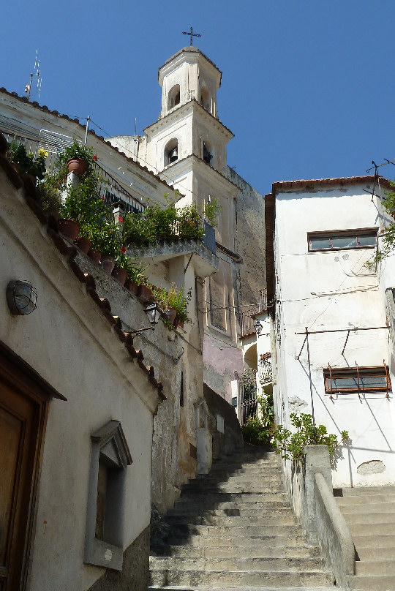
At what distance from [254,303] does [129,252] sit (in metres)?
16.0

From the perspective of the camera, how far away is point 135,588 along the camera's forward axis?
6691 millimetres

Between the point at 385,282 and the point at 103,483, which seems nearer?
the point at 103,483

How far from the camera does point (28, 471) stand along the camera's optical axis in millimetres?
4609

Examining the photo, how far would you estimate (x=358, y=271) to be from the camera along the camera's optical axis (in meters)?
14.8

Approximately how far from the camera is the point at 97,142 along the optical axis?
768 inches

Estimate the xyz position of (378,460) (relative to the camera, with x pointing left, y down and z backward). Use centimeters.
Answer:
(-368, 335, -1276)

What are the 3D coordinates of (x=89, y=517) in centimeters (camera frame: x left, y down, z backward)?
(96, 198, -561)

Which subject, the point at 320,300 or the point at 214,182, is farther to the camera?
the point at 214,182

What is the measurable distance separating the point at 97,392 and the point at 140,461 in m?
1.69

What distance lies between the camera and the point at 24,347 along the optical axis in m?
4.62

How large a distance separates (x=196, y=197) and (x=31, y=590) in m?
24.8

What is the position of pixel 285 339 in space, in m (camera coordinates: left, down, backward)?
(-2.00, 0.99, -14.24)

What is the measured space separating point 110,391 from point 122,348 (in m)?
0.48

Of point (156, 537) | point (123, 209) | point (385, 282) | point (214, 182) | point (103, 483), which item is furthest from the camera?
point (214, 182)

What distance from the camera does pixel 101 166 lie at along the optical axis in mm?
19453

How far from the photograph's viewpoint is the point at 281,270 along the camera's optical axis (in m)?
15.1

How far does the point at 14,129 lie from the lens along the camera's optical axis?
1759cm

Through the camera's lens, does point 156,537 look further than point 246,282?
No

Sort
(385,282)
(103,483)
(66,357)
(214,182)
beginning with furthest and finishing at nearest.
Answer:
1. (214,182)
2. (385,282)
3. (103,483)
4. (66,357)

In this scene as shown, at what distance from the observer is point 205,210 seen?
19.7 meters

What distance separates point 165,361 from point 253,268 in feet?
64.2

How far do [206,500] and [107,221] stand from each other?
21.4ft
